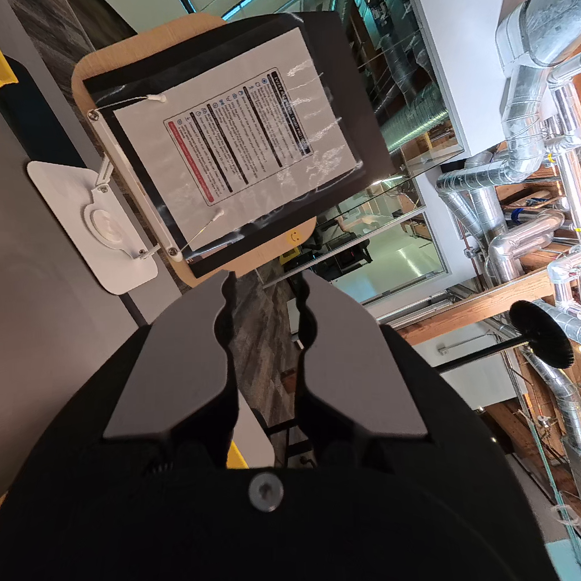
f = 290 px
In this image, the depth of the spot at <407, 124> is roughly 13.8 feet.
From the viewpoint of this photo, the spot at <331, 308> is 0.3 feet away.
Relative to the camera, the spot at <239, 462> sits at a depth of 1.3 feet.
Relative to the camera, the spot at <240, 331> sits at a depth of 8.9 feet.
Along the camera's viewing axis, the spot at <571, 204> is 7.8 feet out.
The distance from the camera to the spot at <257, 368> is 8.9 feet.
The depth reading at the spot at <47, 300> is 1.1 feet.
